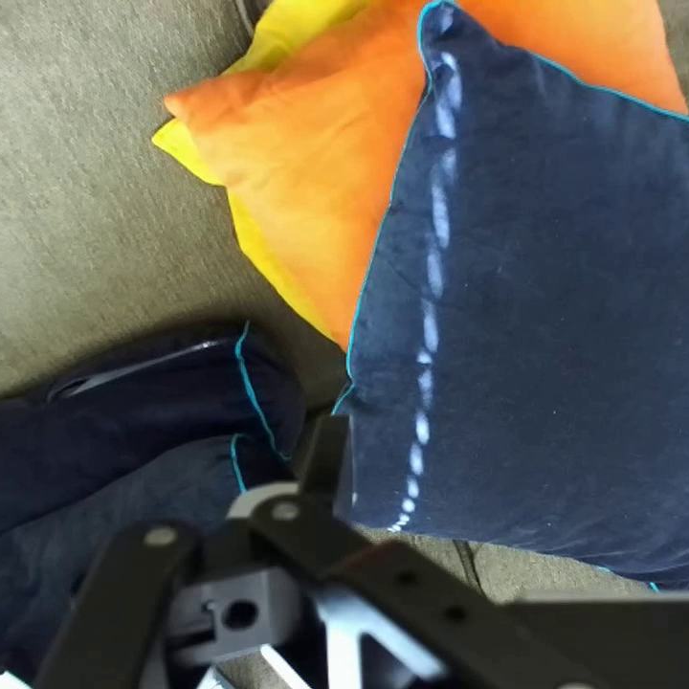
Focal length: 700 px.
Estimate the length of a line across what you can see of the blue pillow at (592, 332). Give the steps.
Physical span ≈ 33.9 cm
Opposite edges: (519, 547), (668, 113)
Span in the image = √((668 - 519)² + (547 - 113)²) = 459 px
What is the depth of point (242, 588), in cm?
11.1
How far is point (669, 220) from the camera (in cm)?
46.4
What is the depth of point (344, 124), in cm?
53.6
